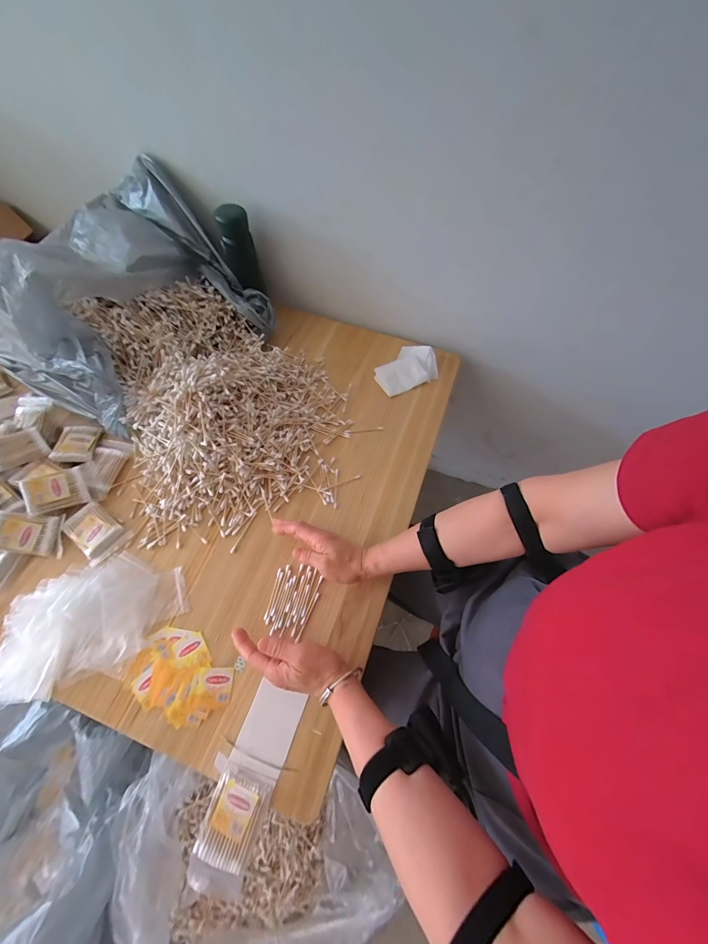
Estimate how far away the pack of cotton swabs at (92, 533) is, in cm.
47.2
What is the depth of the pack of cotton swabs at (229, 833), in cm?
34.7
